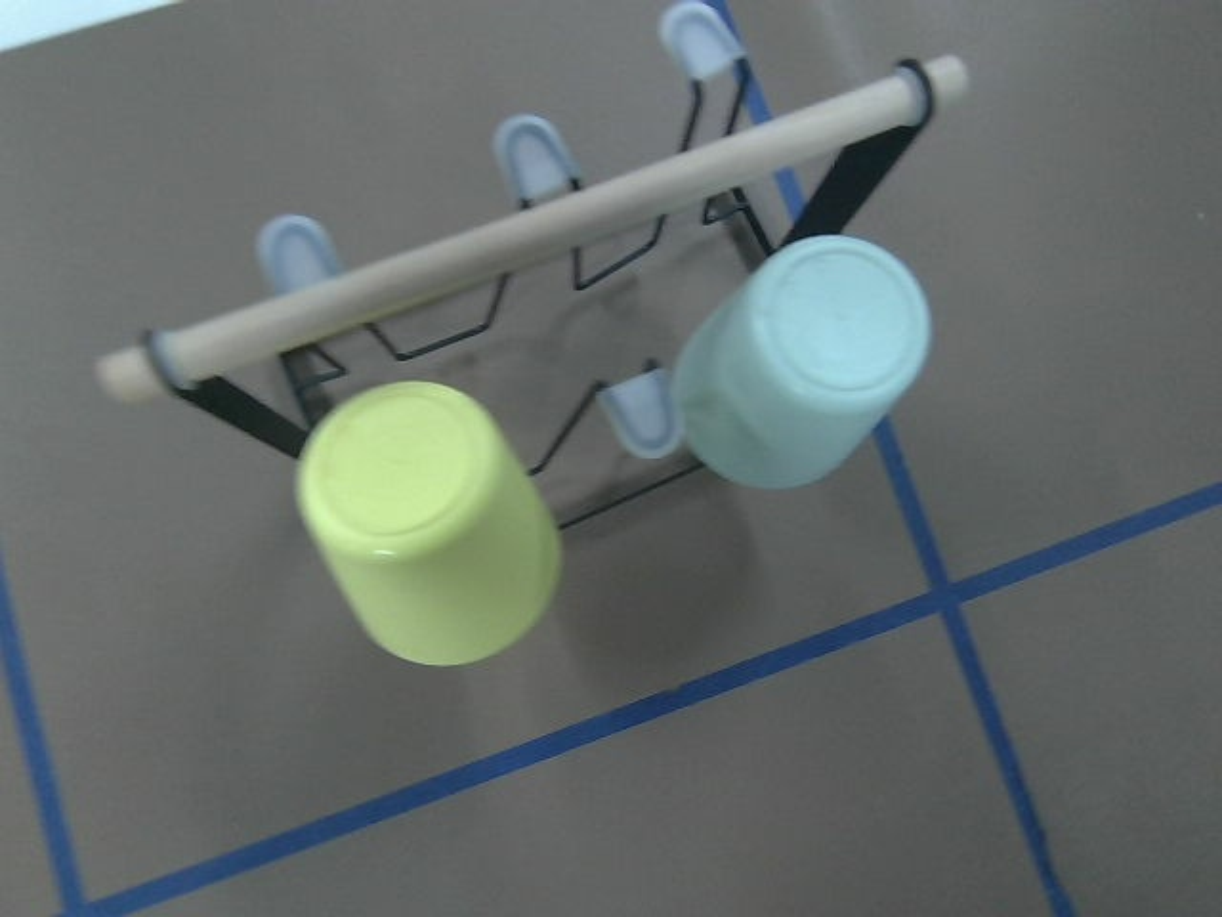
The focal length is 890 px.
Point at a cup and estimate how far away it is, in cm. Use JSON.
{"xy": [430, 526], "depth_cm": 25.6}
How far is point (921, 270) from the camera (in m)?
0.451
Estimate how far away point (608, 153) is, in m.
0.453
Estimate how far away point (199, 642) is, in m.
0.409
